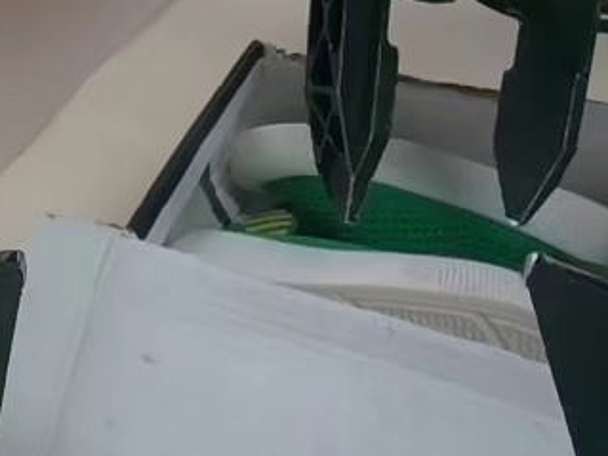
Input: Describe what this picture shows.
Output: Dark gripper fingers reach over an open box holding a pair of shoes with white soles, with a white lid or flap partly covering them.
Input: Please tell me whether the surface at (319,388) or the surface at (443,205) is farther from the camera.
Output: the surface at (443,205)
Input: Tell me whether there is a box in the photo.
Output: Yes, there is an open box in the photo.
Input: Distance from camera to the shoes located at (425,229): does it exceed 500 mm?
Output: no
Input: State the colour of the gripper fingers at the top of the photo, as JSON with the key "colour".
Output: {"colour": "black"}
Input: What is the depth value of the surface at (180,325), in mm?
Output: ~241 mm
